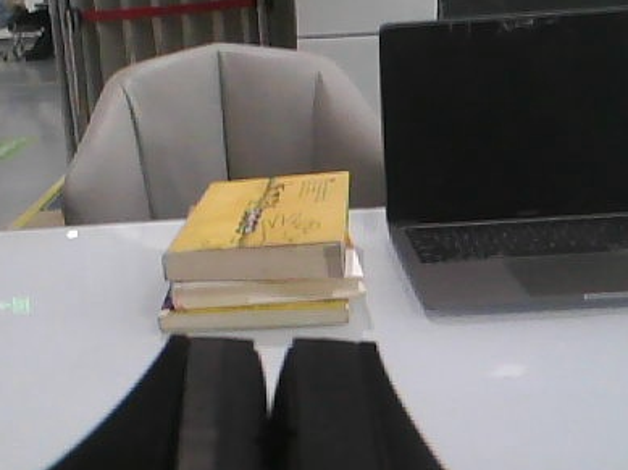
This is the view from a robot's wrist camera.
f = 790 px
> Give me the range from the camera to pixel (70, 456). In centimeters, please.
8.4 cm
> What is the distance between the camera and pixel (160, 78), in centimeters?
116.1 cm
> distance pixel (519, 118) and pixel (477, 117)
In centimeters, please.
4.3 cm
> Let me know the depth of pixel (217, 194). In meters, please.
0.782 m
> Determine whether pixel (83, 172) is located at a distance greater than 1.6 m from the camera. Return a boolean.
False
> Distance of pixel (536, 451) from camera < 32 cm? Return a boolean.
False
